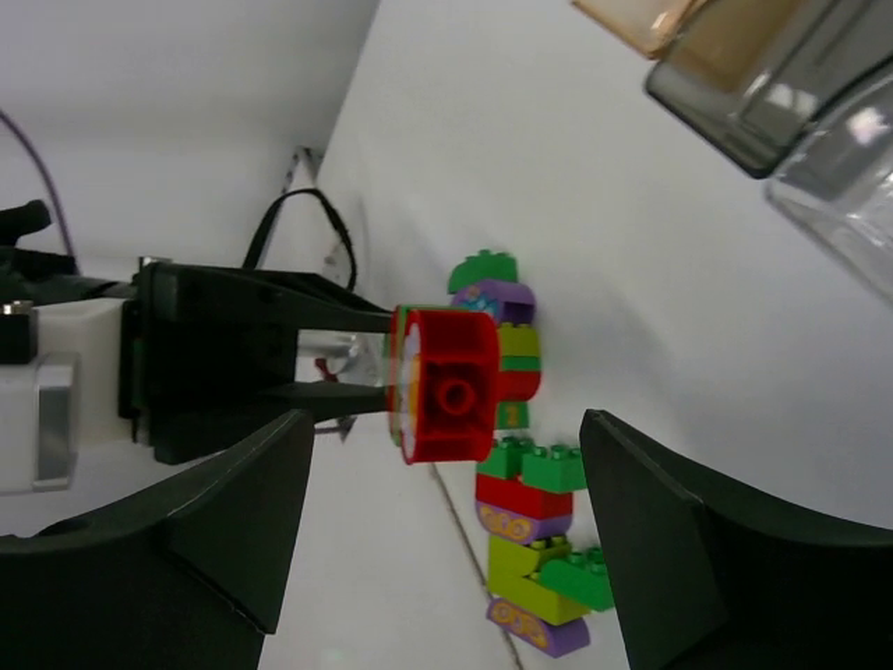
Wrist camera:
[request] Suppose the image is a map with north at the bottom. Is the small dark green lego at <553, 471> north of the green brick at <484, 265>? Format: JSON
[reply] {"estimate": "yes"}
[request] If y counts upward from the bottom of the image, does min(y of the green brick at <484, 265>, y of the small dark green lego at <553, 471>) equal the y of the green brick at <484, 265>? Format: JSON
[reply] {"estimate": "no"}
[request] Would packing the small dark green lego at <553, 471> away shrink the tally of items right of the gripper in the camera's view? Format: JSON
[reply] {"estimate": "yes"}
